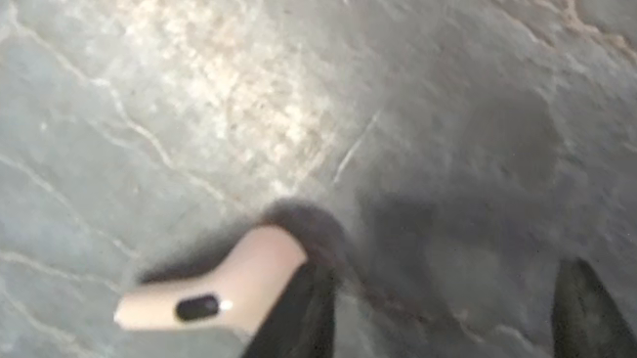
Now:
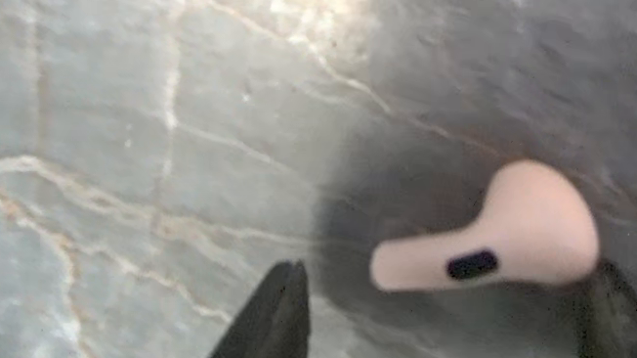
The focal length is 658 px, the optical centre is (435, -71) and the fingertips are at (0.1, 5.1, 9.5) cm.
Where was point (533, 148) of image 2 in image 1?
[284, 217]
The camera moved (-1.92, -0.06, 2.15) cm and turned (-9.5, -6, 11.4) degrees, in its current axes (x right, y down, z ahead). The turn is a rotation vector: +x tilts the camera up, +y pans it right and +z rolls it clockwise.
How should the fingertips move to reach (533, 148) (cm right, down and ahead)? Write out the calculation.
Same point in image 1: (284, 217)
Lens distortion: small
Corrected for the turn = (284, 217) rotated by (9.5, 6, -11.4) degrees = (406, 108)
Parallax in x = 406 - 533 = -127 px
Pixels from centre = 406 - 435 = -29 px
Depth = (focal length * move right - pixels from centre * move ahead) / parallax = (658 * (-1.92) - (-29) * 2.15) / (-127) = (-1263.36 - (-62.35)) / (-127) = -1201.01 / (-127) = 9.5 cm
Right of the camera ~ 1.4 cm
Down from the camera ~ 2.9 cm
Offset = (right, down, depth) - fingertips = (1.4, 2.9, 9.5) - (0.1, 5.1, 9.5) = (1.3, -2.2, 0.0) cm
Between the fingers? no
